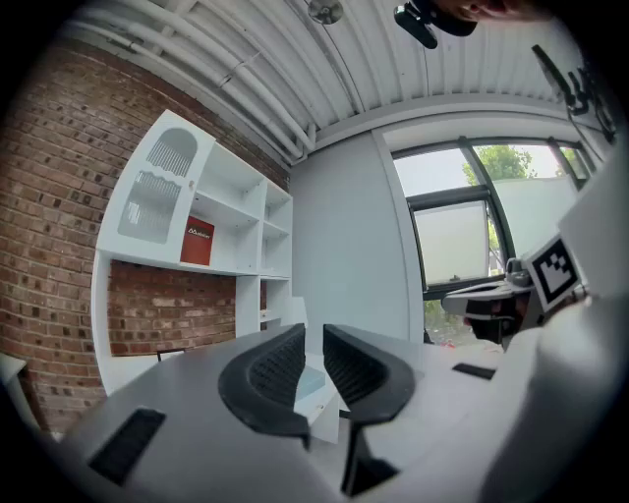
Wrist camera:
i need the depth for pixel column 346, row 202 Roughly 129.9 cm.
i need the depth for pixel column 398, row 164 Roughly 144.0 cm.
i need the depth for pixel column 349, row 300 Roughly 111.7 cm.
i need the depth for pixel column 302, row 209 Roughly 155.2 cm.
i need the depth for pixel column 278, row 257 Roughly 109.9 cm.
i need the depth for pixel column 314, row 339 Roughly 118.5 cm.
